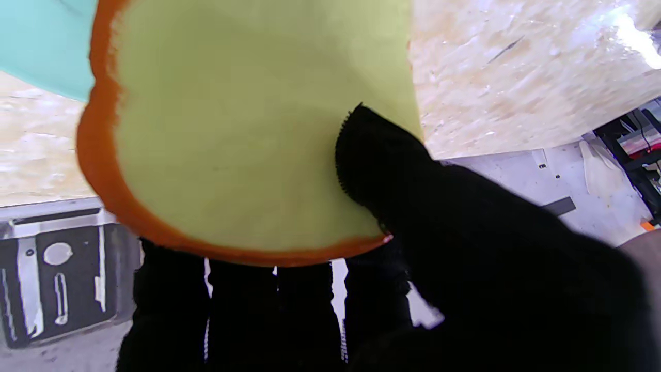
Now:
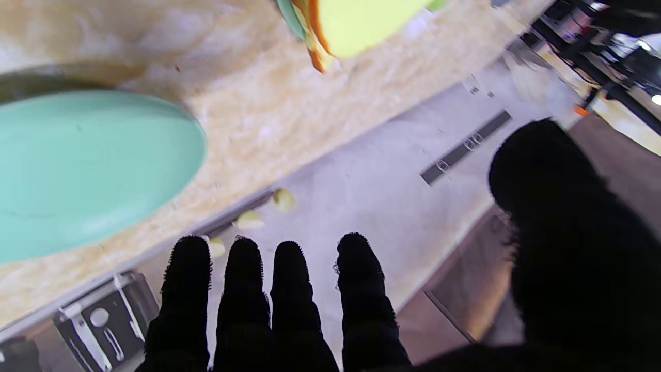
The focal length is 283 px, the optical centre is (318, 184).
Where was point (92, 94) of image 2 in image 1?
out of view
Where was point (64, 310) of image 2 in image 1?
[15, 225]
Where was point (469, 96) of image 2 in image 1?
[537, 169]
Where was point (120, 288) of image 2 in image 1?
[101, 225]
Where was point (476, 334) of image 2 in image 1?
out of view
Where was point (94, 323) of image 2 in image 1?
[46, 259]
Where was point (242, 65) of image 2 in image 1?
out of view
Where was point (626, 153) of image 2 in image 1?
out of view
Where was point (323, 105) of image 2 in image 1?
[446, 85]
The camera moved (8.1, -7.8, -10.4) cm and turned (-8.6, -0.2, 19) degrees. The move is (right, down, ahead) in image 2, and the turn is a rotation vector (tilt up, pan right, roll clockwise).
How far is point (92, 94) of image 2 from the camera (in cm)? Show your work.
Same point in image 1: out of view, so can't triangulate
Depth ≈ 15.3 cm
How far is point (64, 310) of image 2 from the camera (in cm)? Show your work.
Same point in image 1: (15, 225)
Lens distortion: small
Corrected for the turn = (15, 225) rotated by (8.6, 0.2, -19) degrees = (50, 275)
Parallax in y = 275 − 310 = -35 px
Pixels from centre = 275 − 184 = 91 px
Depth = (focal length × move down − pixels from centre × move ahead) ÷ parallax = (283 × (-7.8) − 91 × (-10.4)) ÷ (-35) = (-2207.4 − (-946.4)) ÷ (-35) = -1261 ÷ (-35) = 36.0 cm
